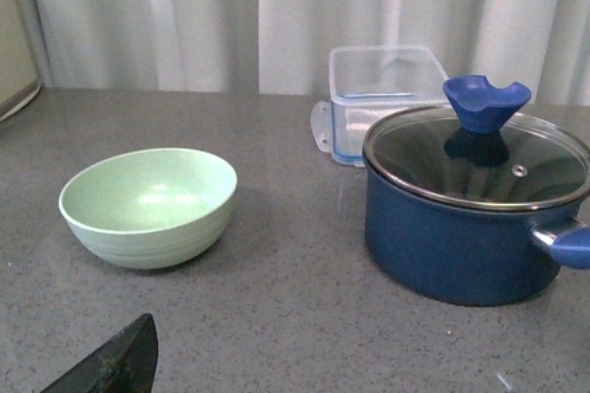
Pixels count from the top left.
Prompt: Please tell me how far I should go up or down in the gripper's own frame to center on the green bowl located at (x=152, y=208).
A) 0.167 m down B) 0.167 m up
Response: A) 0.167 m down

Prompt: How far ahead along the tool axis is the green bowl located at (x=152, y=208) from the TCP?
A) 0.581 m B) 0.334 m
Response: B) 0.334 m

